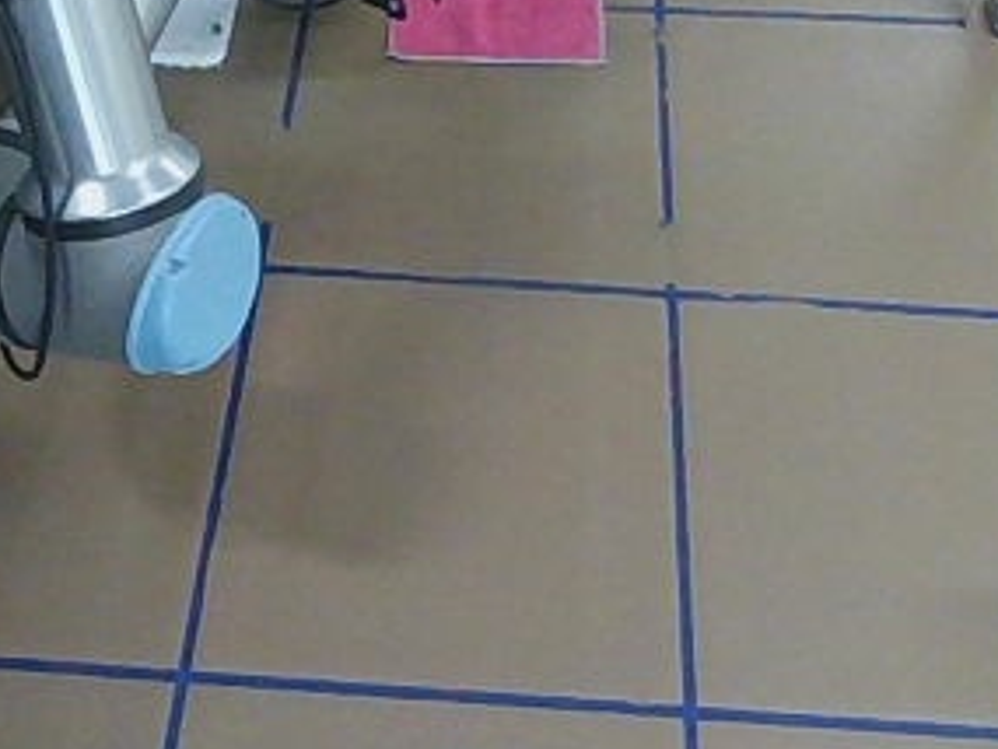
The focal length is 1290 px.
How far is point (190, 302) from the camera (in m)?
0.788
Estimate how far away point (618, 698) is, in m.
1.017
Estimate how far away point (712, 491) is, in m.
1.117
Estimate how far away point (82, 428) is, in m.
1.153
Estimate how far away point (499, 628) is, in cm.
104.8
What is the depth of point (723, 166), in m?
1.333
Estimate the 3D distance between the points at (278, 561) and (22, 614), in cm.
21.1
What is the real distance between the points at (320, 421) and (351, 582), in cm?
15.7
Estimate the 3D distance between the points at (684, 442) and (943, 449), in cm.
22.9
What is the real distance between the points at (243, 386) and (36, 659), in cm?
29.5
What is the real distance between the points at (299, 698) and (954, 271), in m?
0.740
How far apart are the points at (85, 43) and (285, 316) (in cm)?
52.2
